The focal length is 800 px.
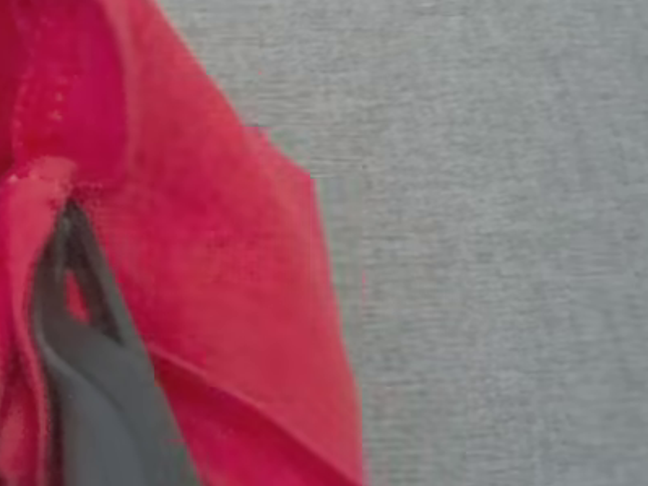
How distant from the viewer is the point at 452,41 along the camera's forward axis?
0.250 metres

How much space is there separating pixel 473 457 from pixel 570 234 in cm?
6.6

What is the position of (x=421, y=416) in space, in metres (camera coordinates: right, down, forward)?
(0.022, 0.042, 0.214)

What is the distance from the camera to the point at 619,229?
0.247m

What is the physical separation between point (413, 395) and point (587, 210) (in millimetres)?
73

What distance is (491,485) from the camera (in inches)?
8.48

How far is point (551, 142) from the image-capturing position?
0.248 metres

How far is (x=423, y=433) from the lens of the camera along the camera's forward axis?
8.38 inches

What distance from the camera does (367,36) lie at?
24.1cm

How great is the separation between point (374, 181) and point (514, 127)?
0.045 metres

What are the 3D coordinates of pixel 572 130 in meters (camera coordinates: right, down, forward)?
(0.066, -0.032, 0.252)

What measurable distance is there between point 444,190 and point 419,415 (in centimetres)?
6.0

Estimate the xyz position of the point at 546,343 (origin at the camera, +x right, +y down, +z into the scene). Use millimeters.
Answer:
(53, 25, 230)

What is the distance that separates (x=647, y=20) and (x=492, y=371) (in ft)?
0.407

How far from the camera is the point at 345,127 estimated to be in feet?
0.751

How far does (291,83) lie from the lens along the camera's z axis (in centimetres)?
22.8

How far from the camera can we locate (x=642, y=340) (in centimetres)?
23.9
